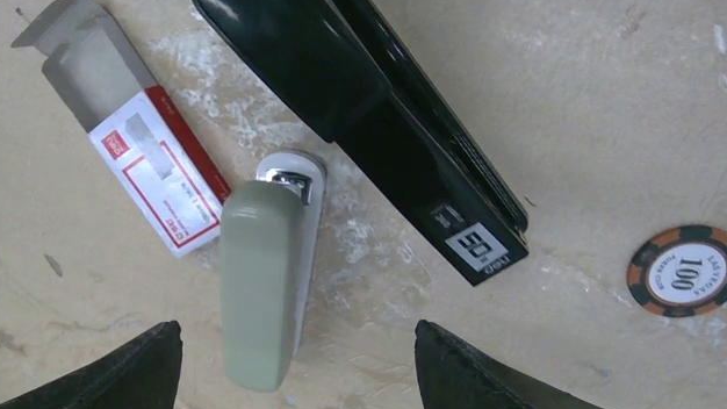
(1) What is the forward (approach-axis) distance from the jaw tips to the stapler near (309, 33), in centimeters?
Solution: about 5.6 centimeters
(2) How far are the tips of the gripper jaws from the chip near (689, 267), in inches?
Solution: about 6.5 inches
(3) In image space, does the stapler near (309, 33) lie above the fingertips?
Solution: yes
